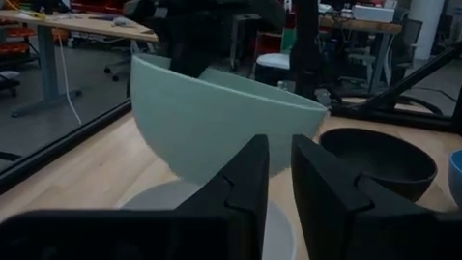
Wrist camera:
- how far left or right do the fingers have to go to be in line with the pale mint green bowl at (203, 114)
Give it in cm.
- 3.9 centimetres left or so.
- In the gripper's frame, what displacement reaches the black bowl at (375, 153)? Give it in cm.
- Shift 17.5 centimetres right, 19.3 centimetres down and 33.5 centimetres forward.
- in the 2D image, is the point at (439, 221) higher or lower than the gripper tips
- The point at (439, 221) is lower in the 2D image.
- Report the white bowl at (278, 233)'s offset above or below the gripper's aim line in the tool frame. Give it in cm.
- The TCP, moving up or down in the gripper's frame to center on the white bowl at (278, 233), needs to go 21.4 centimetres down.
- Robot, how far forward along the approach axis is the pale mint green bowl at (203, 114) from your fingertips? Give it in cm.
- That'd be 6.0 centimetres.
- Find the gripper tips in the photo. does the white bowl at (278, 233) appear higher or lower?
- In the photo, the white bowl at (278, 233) appears lower than the gripper tips.
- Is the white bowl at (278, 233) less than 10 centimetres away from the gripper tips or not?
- No.
